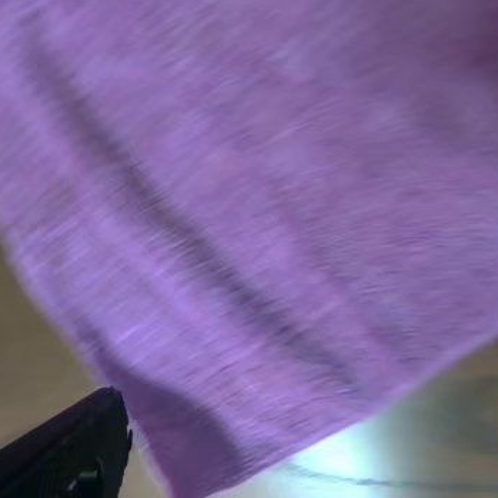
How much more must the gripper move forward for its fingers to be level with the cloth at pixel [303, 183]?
About 14.1 centimeters.
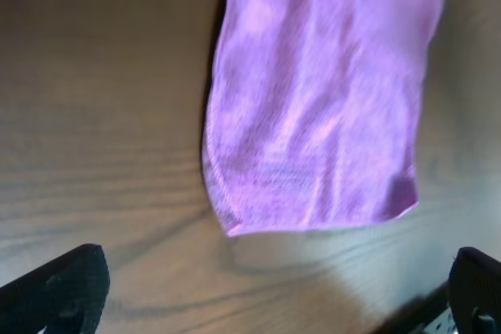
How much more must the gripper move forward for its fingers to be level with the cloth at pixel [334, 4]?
About 28.2 centimeters.
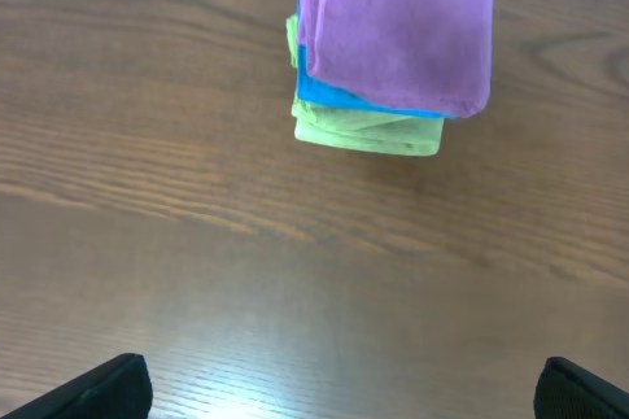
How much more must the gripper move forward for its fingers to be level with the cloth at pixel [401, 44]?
About 28.4 centimeters.
